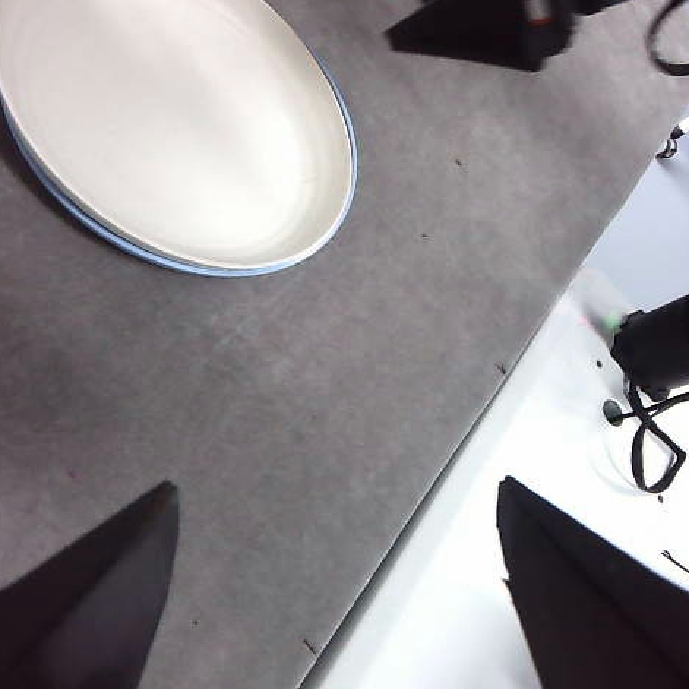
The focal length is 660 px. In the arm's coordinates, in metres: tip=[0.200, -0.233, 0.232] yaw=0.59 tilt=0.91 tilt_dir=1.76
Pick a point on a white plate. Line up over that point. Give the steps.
White plate: at (180, 117)
Spot straight below the gripper: (132, 596)
Offset right in the picture ≈ -0.009 m (measured parallel to the ground, though from here the point appears right of the landing spot)
Offset up in the picture ≈ 0.255 m
Picture right, in the arm's axes = (cos(yaw), sin(yaw)) = (cos(0.59), sin(0.59)) = (0.831, 0.556)
Picture up, in the arm's axes = (-sin(yaw), cos(yaw)) = (-0.556, 0.831)
Move = offset right * picture right + offset up * picture up = -0.009 * (0.831, 0.556) + 0.255 * (-0.556, 0.831) = (-0.149, 0.207) m
Goal = tip + move = (0.200, -0.233) + (-0.149, 0.207) = (0.051, -0.026) m
Distance to move = sqrt((-0.149)^2 + 0.207^2) = 0.255 m
Already lined up (within 0.02 m)? 0.255 >= 0.02, so no
